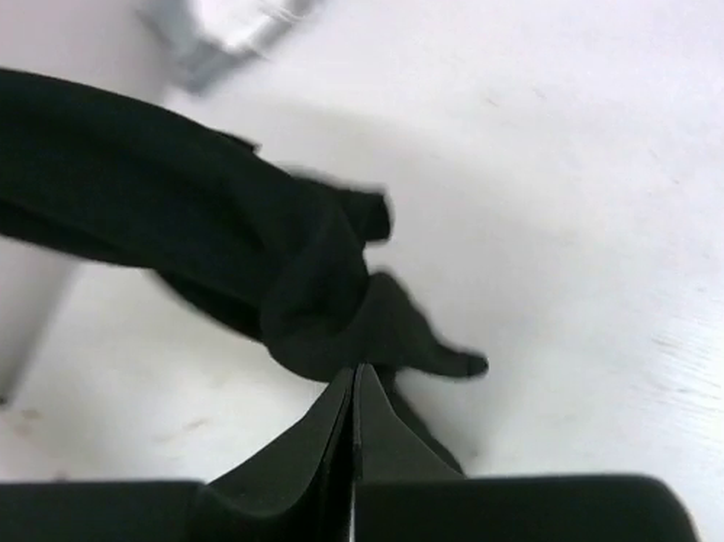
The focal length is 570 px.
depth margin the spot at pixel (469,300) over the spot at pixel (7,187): 221 mm
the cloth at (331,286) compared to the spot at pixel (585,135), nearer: The cloth at (331,286)
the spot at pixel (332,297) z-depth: 266 mm
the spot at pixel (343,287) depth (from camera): 267 mm
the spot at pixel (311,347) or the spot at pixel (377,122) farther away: The spot at pixel (377,122)
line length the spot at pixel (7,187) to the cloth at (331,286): 137 mm
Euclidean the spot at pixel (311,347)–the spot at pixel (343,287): 31 mm
